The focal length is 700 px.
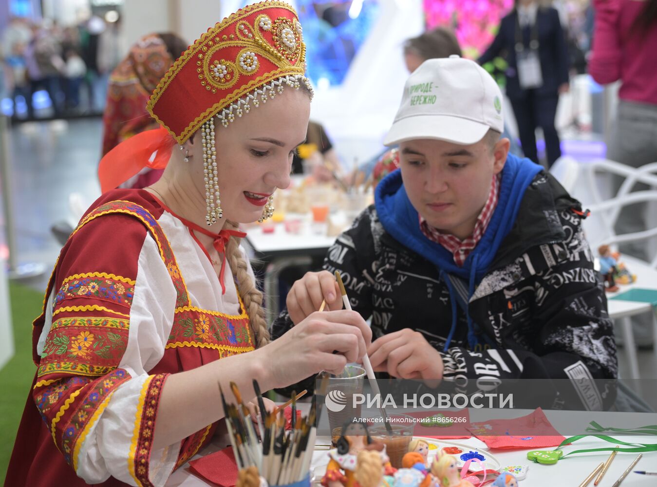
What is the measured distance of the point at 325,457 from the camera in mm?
1303

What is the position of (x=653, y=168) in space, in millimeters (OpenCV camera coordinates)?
(1756, -407, 3797)

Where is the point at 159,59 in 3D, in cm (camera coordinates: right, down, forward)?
(-93, -102, 390)

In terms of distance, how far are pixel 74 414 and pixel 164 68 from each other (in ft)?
10.1

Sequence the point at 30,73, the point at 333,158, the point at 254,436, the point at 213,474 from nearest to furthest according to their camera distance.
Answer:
1. the point at 254,436
2. the point at 213,474
3. the point at 333,158
4. the point at 30,73

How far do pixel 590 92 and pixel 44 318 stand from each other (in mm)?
10272

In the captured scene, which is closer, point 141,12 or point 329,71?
point 141,12

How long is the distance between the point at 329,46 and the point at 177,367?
8588mm

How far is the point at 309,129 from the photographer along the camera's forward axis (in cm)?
498

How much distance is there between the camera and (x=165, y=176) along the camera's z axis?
1518 mm

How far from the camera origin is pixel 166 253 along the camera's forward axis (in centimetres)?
136

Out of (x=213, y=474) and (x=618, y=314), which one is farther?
(x=618, y=314)

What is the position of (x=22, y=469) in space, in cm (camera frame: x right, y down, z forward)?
(-63, 47, 144)

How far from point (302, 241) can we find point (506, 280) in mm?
1717

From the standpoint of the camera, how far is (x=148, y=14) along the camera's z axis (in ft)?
17.9

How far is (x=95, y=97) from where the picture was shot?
19.4 metres

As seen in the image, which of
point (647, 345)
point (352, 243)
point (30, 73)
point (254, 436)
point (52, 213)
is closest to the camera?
point (254, 436)

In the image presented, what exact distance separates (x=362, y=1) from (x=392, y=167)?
697cm

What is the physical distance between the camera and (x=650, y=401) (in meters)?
1.75

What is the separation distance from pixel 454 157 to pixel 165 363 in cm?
93

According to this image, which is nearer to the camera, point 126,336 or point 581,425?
point 126,336

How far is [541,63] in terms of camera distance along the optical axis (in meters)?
6.87

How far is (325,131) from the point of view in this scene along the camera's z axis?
20.8ft
